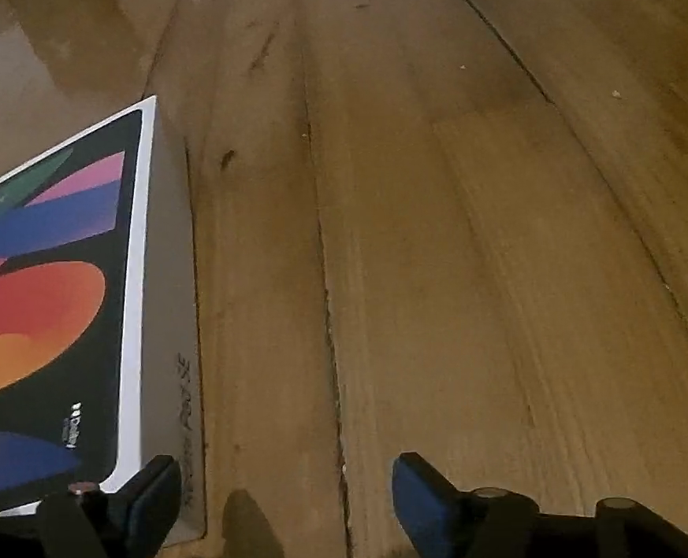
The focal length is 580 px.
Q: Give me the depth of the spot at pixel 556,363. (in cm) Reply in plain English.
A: The estimated depth of the spot at pixel 556,363 from the camera is 19.8 centimeters.
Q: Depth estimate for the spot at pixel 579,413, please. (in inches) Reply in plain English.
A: The depth of the spot at pixel 579,413 is 7.2 inches.
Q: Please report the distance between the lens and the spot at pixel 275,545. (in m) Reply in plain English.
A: Along the camera's viewing axis, the spot at pixel 275,545 is 0.180 meters out.
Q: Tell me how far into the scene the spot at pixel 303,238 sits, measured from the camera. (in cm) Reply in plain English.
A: The estimated depth of the spot at pixel 303,238 from the camera is 27.7 centimeters.
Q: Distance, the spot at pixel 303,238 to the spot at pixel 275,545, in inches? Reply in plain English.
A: The spot at pixel 275,545 lies at a distance from the spot at pixel 303,238 of about 5.7 inches.
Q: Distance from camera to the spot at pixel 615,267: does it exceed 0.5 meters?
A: no
